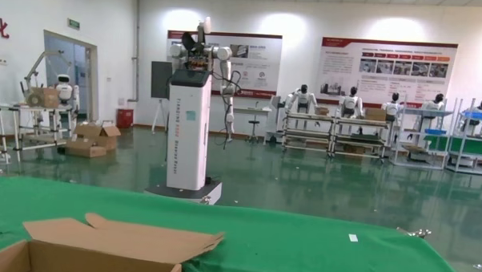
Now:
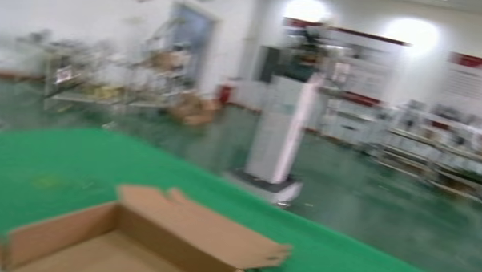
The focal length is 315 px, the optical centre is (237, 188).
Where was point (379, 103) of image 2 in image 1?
[275, 94]
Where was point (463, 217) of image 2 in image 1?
[369, 176]
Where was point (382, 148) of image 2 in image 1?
[288, 133]
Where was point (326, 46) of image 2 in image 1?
[213, 48]
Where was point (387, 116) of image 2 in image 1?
[286, 104]
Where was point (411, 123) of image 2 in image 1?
[308, 105]
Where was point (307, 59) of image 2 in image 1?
[198, 64]
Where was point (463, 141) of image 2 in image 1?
[352, 111]
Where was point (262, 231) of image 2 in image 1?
[193, 228]
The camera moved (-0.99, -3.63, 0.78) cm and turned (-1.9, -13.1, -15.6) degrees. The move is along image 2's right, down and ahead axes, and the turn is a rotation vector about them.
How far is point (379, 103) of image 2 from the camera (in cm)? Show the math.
Match in image 1: (275, 94)
Lens distortion: small
With the camera's turn undone = (275, 94) rotated by (1.9, 13.1, 15.6) degrees = (379, 101)
Disparity in y = 101 - 103 = -2 px, too small to triangulate
Depth ≈ 556.2 cm
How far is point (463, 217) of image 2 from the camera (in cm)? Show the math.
Match in image 1: (369, 176)
Lens distortion: small
With the camera's turn undone = (369, 176) rotated by (1.9, 13.1, 15.6) degrees = (463, 215)
Disparity in y = 215 - 217 = -2 px, too small to triangulate
Depth ≈ 421.1 cm
